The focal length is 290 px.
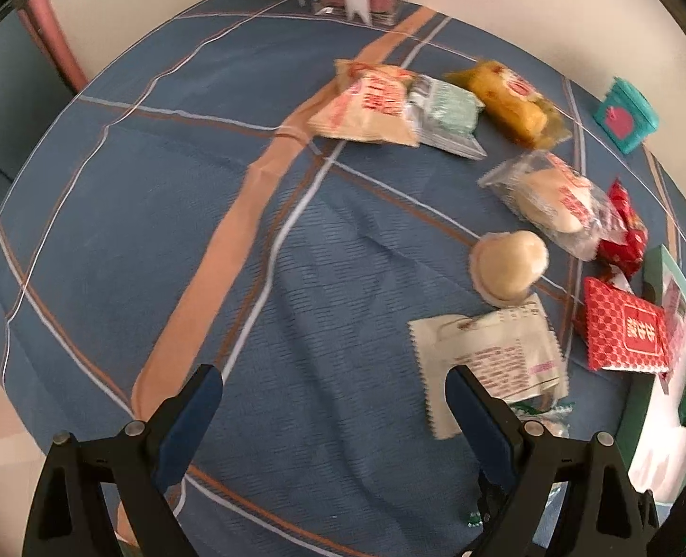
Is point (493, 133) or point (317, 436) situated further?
point (493, 133)

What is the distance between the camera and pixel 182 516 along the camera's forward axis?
0.359ft

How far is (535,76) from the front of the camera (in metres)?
0.239

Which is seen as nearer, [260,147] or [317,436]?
[317,436]

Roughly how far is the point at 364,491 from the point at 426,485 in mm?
35

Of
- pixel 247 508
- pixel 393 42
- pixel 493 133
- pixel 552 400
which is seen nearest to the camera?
pixel 247 508

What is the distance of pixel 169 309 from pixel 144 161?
0.416 feet

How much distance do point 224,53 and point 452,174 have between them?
26.3 cm

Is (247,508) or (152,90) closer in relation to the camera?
(247,508)

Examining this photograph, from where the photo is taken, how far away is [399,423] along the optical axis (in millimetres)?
136

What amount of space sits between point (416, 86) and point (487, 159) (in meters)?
0.075

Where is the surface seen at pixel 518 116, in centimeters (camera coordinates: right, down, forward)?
(13.9, -12.8, 17.3)

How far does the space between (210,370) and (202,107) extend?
0.217 meters

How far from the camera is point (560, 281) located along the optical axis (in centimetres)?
16.3

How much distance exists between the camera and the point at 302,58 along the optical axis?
215 millimetres

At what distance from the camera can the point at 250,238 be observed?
0.159 metres

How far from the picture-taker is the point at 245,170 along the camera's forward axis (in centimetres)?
17.2

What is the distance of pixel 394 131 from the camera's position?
0.509 feet

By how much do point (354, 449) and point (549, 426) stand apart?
11.2cm

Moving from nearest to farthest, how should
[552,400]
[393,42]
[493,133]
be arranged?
[552,400], [493,133], [393,42]

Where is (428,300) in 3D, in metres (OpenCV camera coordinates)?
(0.047, 0.012, 0.155)

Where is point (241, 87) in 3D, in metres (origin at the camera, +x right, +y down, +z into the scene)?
(-0.085, -0.165, 0.200)

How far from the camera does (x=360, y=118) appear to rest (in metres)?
0.154
